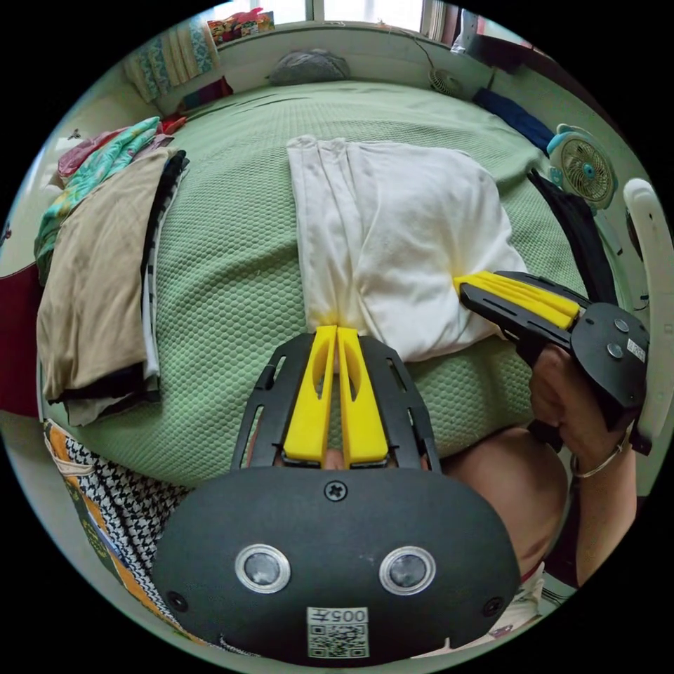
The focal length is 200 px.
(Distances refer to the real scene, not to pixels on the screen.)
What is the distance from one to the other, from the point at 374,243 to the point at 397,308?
2.11 inches

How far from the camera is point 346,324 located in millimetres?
144

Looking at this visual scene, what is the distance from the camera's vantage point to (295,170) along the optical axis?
5.76 inches

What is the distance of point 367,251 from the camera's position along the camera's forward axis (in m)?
0.141

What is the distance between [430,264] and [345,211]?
82mm

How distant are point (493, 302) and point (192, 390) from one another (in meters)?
0.230

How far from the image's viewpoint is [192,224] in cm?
14.3

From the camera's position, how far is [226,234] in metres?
0.141

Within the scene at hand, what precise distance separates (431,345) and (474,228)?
13.5cm

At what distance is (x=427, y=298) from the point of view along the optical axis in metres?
0.141

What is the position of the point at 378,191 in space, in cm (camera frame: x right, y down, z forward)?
(3.4, -13.9, 14.6)

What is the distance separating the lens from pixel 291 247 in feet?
0.467

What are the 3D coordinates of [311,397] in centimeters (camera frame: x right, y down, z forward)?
(-1.2, 2.2, 8.1)

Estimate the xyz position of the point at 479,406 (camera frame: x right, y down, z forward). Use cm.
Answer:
(10.8, 4.8, 12.7)

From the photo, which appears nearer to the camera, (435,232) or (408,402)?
(408,402)

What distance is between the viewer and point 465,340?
12.9 centimetres

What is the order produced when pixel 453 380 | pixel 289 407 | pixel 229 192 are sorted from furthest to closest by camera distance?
pixel 229 192, pixel 453 380, pixel 289 407

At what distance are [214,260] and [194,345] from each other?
0.074 meters

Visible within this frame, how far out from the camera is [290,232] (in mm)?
144

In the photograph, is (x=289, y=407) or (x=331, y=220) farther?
(x=331, y=220)

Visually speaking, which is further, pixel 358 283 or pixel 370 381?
pixel 358 283

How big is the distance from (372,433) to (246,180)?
252 mm

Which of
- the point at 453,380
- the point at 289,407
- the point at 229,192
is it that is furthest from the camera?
the point at 229,192
